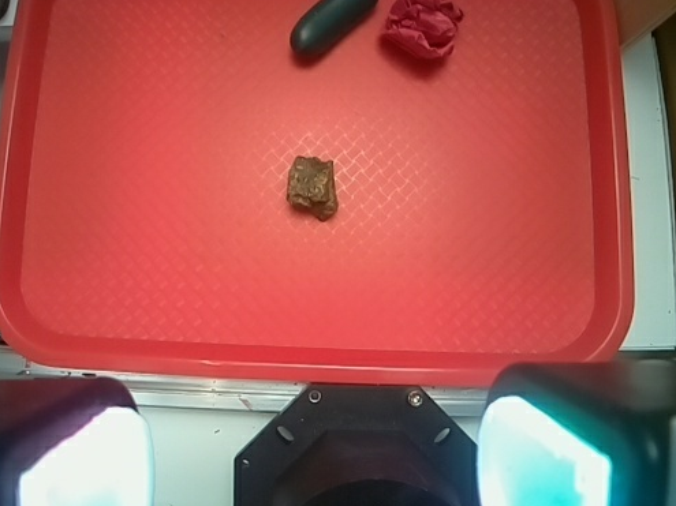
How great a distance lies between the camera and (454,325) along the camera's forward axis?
0.985ft

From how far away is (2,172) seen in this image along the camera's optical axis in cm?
27.5

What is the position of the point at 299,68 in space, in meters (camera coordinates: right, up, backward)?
(-0.026, 0.127, -0.305)

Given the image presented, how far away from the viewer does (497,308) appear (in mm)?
303

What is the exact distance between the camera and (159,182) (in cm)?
29.3

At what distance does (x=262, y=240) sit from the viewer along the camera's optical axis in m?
0.295

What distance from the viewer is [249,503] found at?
268mm

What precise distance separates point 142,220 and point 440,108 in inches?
8.49

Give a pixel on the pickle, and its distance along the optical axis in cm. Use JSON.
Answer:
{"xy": [335, 14], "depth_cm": 29.3}

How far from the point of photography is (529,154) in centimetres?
31.3

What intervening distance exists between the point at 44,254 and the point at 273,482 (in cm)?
21.1

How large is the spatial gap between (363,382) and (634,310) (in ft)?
0.638

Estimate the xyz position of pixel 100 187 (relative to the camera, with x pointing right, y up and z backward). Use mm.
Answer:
(-160, 44, -290)

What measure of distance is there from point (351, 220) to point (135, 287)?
0.150 m

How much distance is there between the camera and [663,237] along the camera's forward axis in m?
0.321
